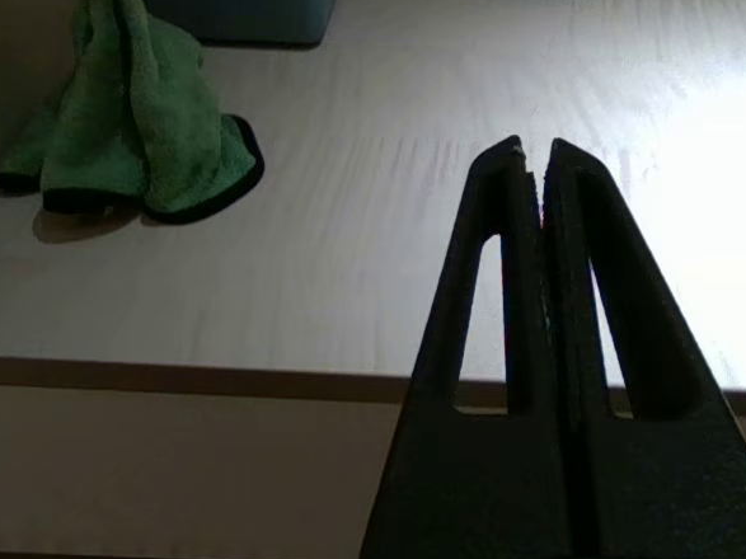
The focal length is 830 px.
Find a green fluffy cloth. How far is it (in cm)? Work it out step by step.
Location: (128, 141)
Opposite edges: (67, 85), (260, 177)
Apparent size = sqrt((260 - 67)**2 + (177 - 85)**2) = 214 px
Real size ~ 11.5 cm
Distance from the camera = focal length * real size / apparent size = 830 * 11.5 / 214 = 44.6 cm
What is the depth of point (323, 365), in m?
0.381
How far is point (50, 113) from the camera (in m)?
0.496
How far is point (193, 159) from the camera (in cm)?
46.0
